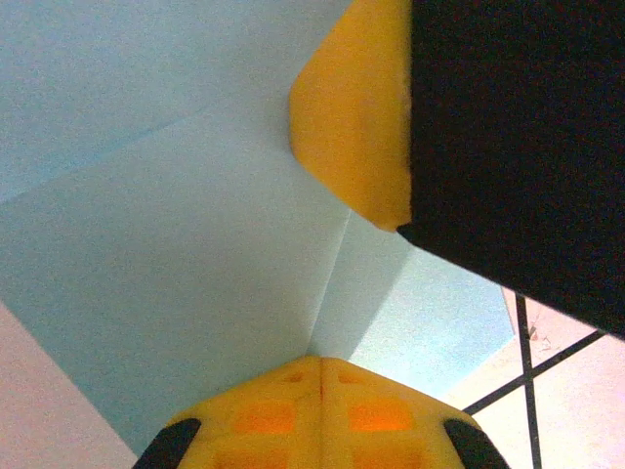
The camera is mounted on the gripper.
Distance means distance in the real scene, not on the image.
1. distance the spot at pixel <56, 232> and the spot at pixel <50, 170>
1.1 centimeters
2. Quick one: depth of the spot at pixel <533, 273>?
4.1 centimeters
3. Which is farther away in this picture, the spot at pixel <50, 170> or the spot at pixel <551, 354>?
the spot at pixel <551, 354>
